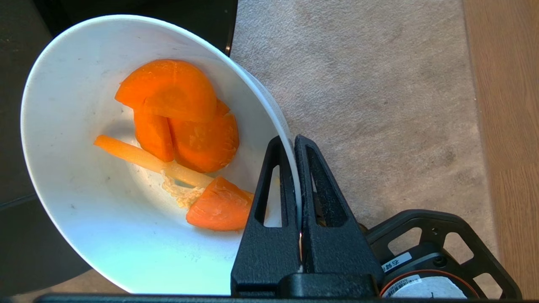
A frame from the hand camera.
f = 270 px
> Find the distance between the spot at pixel column 356, row 82 and the camera. In inches, please. Digits only.
28.0
> Find the distance between the spot at pixel column 9, row 101 and the camera. In inches, please. Digits only.
12.4
> Find the distance between the spot at pixel column 338, row 60 and the camera. In inches, please. Digits only.
27.5
